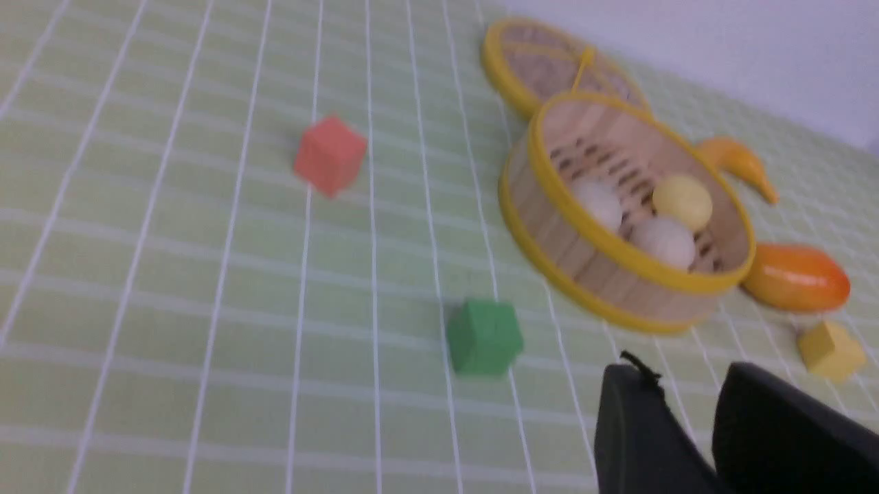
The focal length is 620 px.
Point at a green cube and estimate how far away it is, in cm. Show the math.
Position in the image: (483, 335)
Edge pixels: (446, 337), (522, 337)
Apparent span = 522 - 446 = 76 px
True span ≈ 5.1 cm
Depth = focal length × true span / apparent span = 620 × 5.1 / 76 = 41.6 cm
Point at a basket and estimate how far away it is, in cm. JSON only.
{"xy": [593, 138], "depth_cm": 62.0}
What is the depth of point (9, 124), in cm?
39.3
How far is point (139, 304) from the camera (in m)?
0.35
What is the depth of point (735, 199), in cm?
57.4
